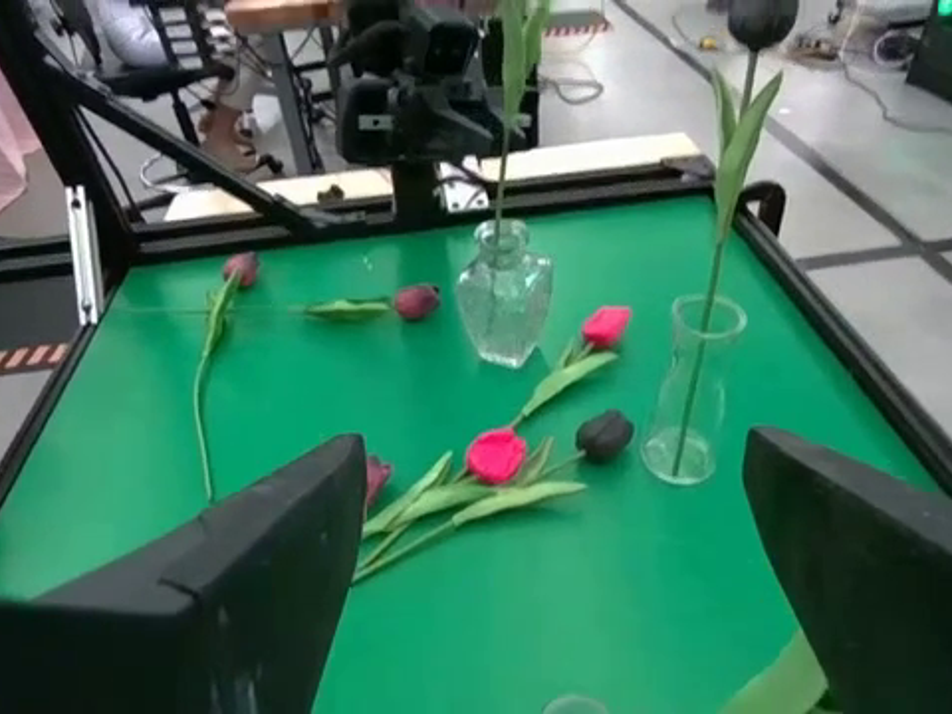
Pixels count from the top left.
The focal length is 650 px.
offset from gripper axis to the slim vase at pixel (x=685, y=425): Right: 12.5cm / down: 15.2cm.
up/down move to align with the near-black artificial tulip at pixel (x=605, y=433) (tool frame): Down: 17.3cm.
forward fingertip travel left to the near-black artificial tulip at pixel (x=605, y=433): 33.9cm.
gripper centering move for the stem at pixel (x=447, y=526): Left: 4.3cm / down: 22.4cm.
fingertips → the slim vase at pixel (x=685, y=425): 36.7cm.
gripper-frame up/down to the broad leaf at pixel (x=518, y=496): Down: 20.7cm.
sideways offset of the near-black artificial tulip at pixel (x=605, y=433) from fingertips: Right: 7.6cm.
